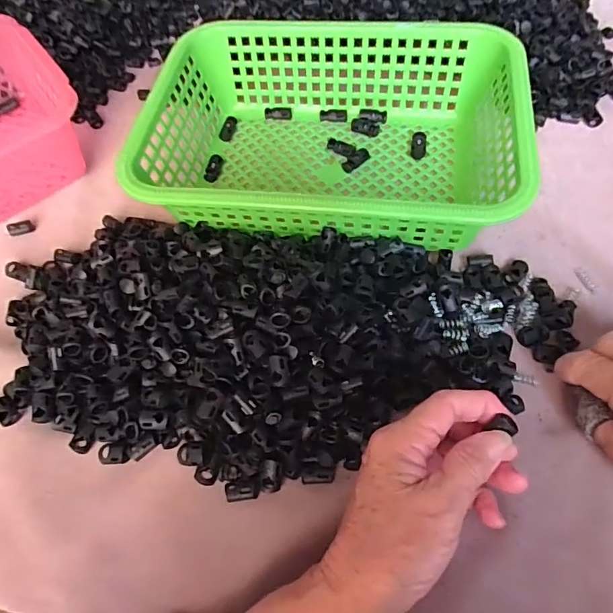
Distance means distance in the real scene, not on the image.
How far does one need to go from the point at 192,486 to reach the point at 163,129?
28.1cm

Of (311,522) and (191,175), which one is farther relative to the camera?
(191,175)

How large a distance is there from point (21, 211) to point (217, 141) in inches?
7.53

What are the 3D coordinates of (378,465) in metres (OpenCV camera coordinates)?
(0.037, 0.081, 0.238)

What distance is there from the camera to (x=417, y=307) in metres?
0.32

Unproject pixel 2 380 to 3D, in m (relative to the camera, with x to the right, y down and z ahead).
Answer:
(-0.213, 0.052, 0.326)

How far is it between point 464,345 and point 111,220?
1.008ft

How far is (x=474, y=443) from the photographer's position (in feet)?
0.81

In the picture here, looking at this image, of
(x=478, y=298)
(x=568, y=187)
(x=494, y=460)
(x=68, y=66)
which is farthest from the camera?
(x=68, y=66)

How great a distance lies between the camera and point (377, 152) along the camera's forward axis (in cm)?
43.6

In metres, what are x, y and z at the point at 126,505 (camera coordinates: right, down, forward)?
(-0.112, 0.124, 0.290)

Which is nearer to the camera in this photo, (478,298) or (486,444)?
(486,444)

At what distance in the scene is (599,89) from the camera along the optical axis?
44.7cm

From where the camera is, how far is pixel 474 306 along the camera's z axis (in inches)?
13.31

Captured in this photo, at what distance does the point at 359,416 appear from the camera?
302 millimetres

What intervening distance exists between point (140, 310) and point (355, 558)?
0.710 feet

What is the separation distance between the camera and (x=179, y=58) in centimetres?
41.0

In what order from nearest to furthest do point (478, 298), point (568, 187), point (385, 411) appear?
point (385, 411), point (478, 298), point (568, 187)

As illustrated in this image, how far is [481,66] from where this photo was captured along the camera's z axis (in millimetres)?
408

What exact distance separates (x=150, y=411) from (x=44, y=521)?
92 millimetres

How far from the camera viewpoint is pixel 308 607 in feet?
0.71

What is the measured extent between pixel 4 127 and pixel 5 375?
0.32 m

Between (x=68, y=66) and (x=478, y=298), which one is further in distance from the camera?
(x=68, y=66)
